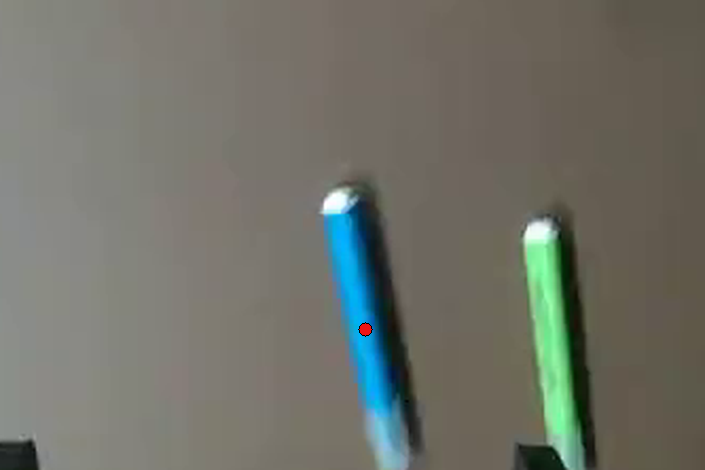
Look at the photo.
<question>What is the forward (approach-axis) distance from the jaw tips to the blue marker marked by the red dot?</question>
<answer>The blue marker marked by the red dot lies ahead of the gripper tips, along the gripper axis, by 8.2 in.</answer>
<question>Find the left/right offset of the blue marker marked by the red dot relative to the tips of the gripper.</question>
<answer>The left-right offset of the blue marker marked by the red dot with respect to the end effector is 1.0 in to the right.</answer>
